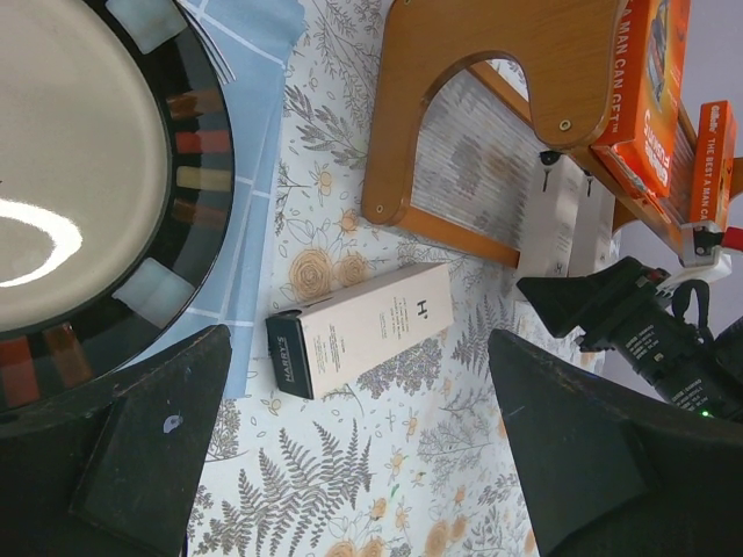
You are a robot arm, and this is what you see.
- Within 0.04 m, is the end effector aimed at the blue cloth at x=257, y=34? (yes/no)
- No
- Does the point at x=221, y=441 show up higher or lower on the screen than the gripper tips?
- Lower
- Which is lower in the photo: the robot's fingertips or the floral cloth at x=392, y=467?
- The floral cloth at x=392, y=467
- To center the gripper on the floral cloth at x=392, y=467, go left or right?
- Right
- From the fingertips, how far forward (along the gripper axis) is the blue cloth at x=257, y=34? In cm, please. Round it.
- 21 cm
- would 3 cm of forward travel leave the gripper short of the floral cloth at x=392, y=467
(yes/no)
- Yes
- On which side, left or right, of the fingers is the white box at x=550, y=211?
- Right
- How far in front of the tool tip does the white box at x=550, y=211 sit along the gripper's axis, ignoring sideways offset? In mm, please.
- 289 mm
